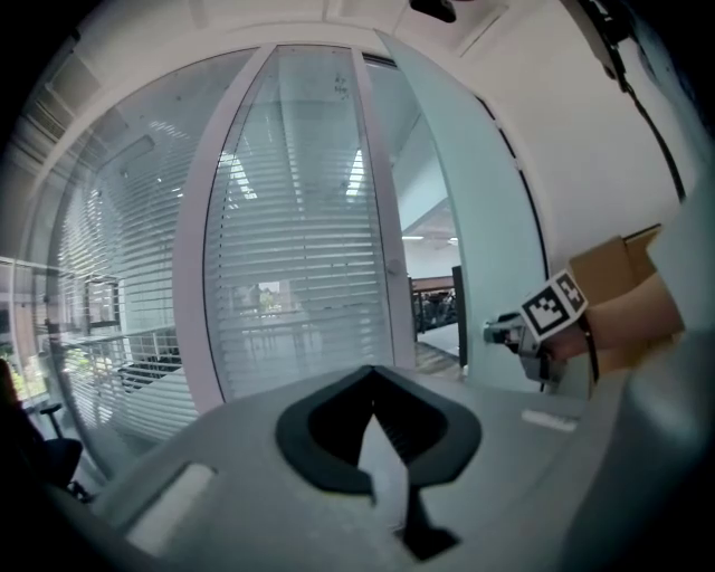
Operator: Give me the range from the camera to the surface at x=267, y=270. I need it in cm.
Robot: The surface at x=267, y=270 appears at a camera distance of 30.2 centimeters.
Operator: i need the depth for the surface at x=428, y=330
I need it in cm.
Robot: Relative to the camera, the surface at x=428, y=330 sits at a depth of 331.4 centimeters.
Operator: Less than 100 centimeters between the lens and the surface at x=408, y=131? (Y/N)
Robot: N.
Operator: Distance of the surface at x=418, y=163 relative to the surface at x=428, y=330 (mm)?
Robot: Straight-line distance, the surface at x=428, y=330 to the surface at x=418, y=163: 3057 millimeters.
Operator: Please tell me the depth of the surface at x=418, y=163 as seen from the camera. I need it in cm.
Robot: Along the camera's viewing axis, the surface at x=418, y=163 is 211.7 centimeters out.
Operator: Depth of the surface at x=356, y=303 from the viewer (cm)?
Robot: In camera coordinates, the surface at x=356, y=303 has a depth of 34.2 centimeters.
